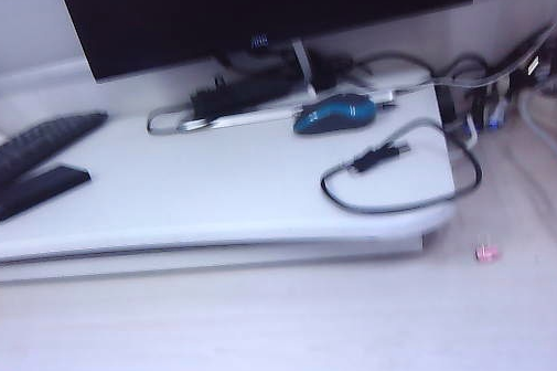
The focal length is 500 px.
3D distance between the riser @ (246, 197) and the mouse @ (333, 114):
6 in.
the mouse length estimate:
4 in.
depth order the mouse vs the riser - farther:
The mouse.
